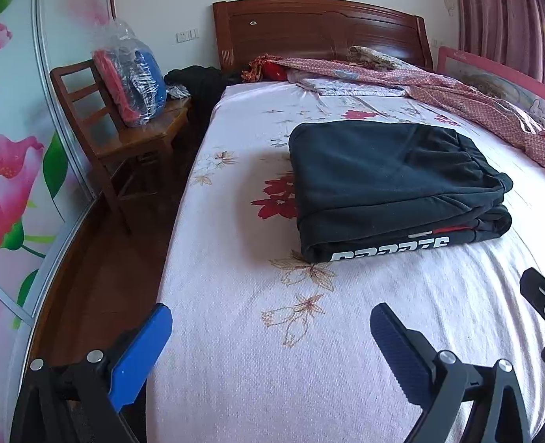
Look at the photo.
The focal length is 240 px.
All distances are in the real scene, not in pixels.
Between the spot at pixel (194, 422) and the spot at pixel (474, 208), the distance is 14 inches.
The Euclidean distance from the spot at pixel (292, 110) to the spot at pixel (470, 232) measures 23 inches.
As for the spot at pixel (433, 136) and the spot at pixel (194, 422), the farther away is the spot at pixel (433, 136).
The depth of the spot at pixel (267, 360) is 6 inches.
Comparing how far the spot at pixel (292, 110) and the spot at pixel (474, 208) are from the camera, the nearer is the spot at pixel (474, 208).
